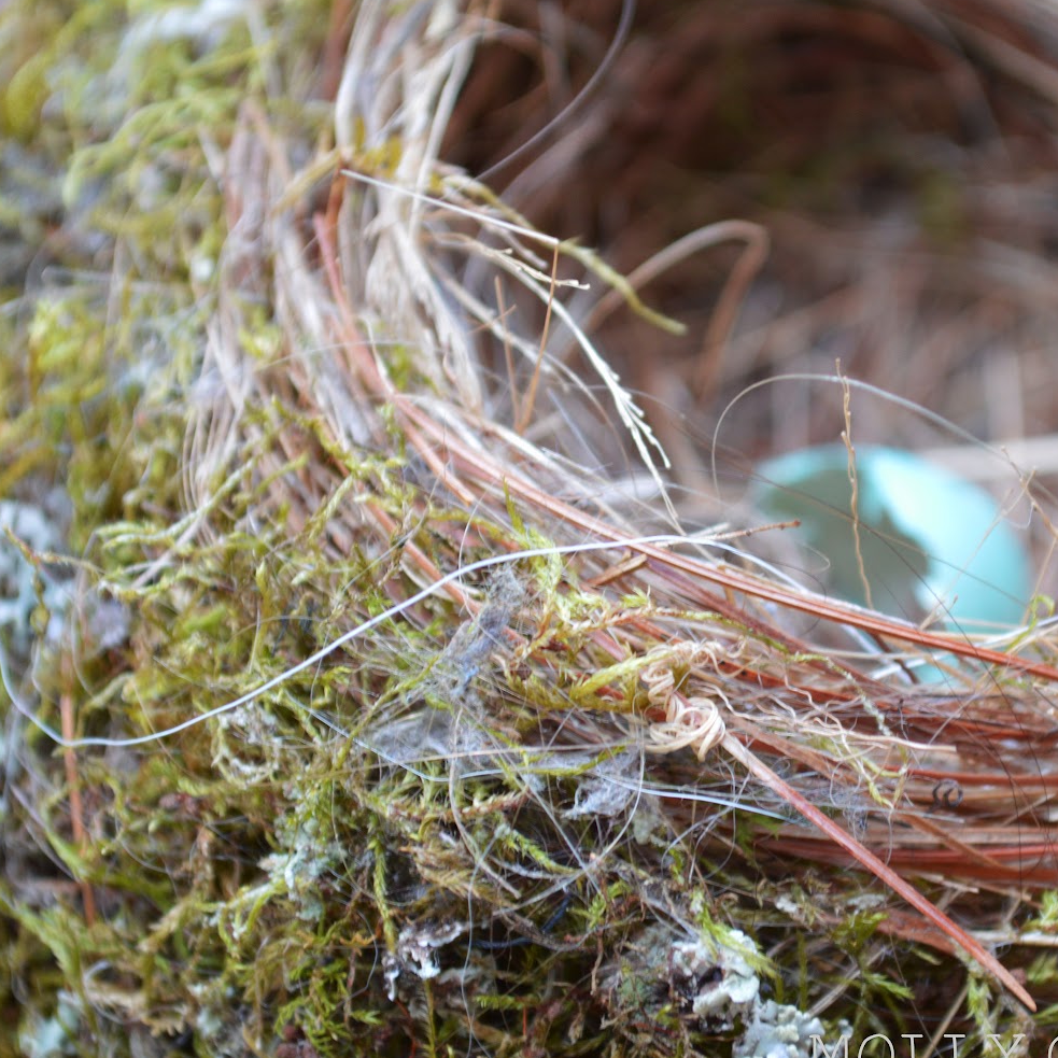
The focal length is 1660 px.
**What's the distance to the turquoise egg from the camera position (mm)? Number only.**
112

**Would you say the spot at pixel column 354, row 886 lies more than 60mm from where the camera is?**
yes

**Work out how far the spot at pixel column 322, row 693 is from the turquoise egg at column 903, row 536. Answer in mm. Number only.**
44

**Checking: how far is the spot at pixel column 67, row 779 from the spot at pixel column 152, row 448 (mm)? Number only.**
19

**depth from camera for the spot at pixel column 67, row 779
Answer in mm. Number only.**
89

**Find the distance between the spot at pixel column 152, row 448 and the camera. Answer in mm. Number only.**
91

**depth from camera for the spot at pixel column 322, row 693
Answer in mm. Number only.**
83

